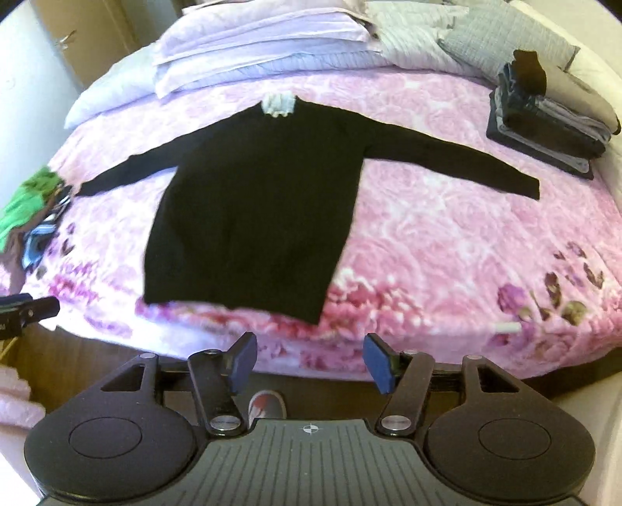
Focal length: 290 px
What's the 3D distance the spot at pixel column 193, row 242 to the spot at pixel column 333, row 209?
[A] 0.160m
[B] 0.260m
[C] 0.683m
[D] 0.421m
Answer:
[B] 0.260m
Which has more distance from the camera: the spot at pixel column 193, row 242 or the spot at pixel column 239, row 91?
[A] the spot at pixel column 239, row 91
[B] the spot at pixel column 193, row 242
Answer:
[A] the spot at pixel column 239, row 91
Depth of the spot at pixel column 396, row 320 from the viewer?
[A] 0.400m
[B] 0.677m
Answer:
[A] 0.400m
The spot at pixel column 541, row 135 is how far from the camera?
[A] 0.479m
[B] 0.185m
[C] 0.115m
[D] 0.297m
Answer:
[A] 0.479m
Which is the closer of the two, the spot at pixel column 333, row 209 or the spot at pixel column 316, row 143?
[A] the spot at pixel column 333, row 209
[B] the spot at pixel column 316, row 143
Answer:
[A] the spot at pixel column 333, row 209
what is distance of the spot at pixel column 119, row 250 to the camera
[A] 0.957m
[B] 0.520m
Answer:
[B] 0.520m
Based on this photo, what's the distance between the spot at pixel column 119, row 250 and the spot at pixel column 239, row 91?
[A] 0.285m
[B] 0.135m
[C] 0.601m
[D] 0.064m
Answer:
[C] 0.601m
